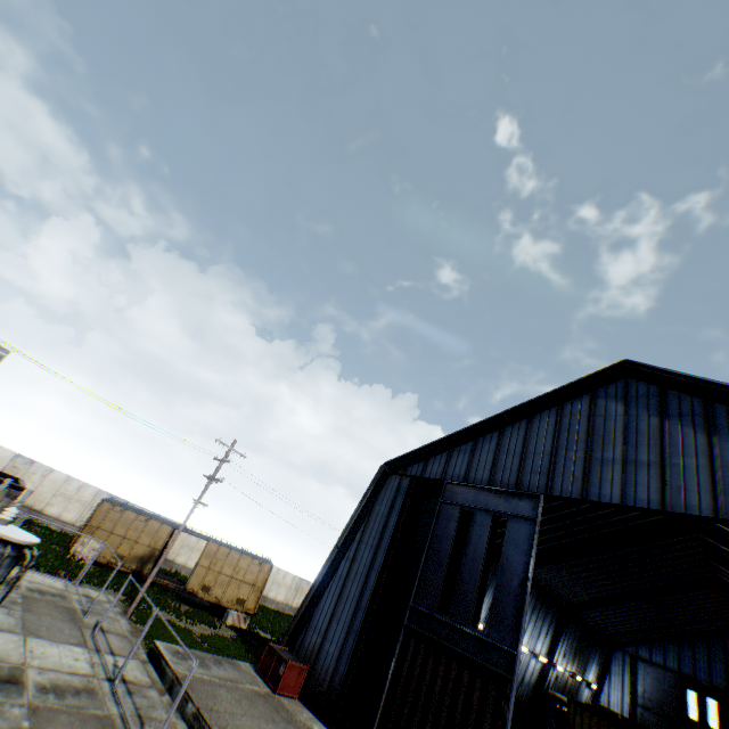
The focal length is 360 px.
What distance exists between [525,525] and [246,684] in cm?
1288

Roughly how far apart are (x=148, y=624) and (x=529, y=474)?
1516 centimetres

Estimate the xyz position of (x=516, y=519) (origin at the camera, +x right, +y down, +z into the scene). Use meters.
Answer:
(6.16, 6.30, 14.76)

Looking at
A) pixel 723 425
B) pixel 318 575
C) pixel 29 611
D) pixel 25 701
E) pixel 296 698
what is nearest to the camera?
pixel 25 701

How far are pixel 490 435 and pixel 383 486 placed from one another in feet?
21.7

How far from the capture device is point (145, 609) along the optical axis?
2009 centimetres

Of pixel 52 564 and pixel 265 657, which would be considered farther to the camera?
pixel 52 564

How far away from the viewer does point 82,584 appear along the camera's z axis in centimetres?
1936

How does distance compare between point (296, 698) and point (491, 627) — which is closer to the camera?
point (491, 627)

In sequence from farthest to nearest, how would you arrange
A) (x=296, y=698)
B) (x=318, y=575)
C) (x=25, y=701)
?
(x=318, y=575), (x=296, y=698), (x=25, y=701)

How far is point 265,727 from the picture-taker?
12008 millimetres

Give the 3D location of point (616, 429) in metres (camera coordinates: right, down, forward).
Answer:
(10.12, 2.63, 14.62)

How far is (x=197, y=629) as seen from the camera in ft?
69.0

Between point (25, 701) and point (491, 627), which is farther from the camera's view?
point (491, 627)

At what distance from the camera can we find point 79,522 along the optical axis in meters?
28.4

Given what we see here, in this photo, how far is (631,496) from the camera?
12.9 m

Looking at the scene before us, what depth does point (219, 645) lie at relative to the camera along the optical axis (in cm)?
1941

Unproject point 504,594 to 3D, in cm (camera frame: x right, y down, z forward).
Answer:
(514, 845, 1342)

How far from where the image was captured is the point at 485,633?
42.7ft

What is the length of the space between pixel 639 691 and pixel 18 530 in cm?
6042

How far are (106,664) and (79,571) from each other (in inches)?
413

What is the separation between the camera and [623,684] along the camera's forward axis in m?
42.2

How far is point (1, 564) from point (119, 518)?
18.7 meters
